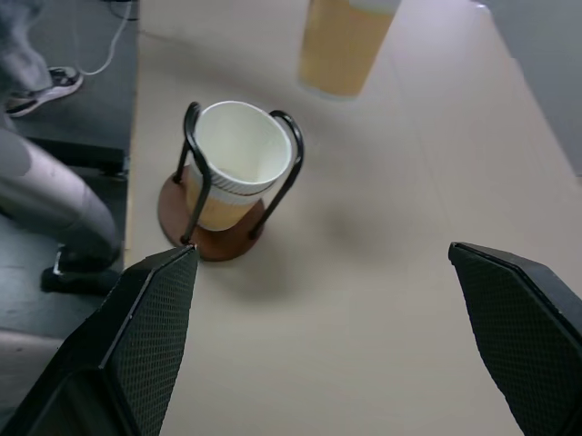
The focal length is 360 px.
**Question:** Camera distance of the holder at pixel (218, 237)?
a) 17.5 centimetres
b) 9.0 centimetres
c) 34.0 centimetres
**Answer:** c) 34.0 centimetres

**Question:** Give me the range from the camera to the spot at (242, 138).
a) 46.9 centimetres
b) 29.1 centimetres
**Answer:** b) 29.1 centimetres

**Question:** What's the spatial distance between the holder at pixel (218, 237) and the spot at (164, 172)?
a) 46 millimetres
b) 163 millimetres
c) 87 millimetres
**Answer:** c) 87 millimetres

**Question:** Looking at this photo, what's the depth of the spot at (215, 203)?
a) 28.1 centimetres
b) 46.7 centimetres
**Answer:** a) 28.1 centimetres

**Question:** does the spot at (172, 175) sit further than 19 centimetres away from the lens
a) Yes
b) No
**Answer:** a) Yes

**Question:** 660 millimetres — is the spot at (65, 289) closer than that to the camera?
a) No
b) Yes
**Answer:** a) No

